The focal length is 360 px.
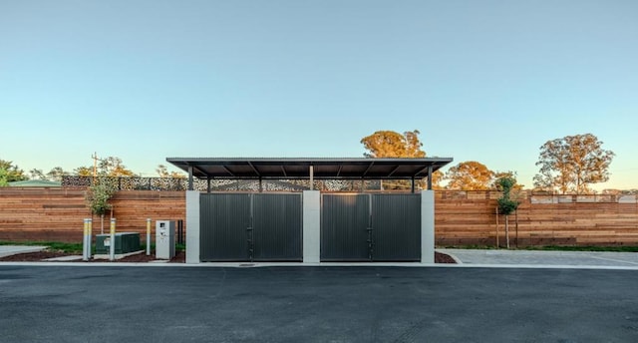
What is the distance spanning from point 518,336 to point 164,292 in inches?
255

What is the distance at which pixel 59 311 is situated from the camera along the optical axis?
6066mm

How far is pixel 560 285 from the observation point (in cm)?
830

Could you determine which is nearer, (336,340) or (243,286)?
(336,340)

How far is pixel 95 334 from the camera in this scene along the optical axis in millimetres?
4922

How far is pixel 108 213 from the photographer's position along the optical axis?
15.7 meters

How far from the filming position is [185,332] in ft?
16.4

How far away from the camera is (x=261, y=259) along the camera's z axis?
11594 mm

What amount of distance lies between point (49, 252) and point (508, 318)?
15.1 meters

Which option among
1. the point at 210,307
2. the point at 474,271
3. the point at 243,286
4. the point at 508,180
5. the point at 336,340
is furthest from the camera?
the point at 508,180

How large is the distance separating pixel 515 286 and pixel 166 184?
48.0 ft

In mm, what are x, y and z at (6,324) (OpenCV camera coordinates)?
(-4684, 2293, 5348)

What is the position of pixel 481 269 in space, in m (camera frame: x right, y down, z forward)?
(4.75, 2.86, 10.39)

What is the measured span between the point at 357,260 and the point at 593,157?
30380 millimetres

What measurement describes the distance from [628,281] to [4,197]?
2278 centimetres

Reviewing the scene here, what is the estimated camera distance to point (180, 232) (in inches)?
614

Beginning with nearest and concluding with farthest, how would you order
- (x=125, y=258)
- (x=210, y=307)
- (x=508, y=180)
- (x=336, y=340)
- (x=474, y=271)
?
(x=336, y=340) → (x=210, y=307) → (x=474, y=271) → (x=125, y=258) → (x=508, y=180)

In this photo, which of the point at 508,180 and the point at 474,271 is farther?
the point at 508,180

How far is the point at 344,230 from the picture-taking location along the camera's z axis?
11.7 meters

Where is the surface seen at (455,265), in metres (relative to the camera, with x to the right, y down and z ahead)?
(4.20, 2.91, 11.02)

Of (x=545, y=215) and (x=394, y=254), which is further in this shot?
(x=545, y=215)

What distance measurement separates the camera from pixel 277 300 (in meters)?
6.79

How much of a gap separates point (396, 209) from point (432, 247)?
1.65 m
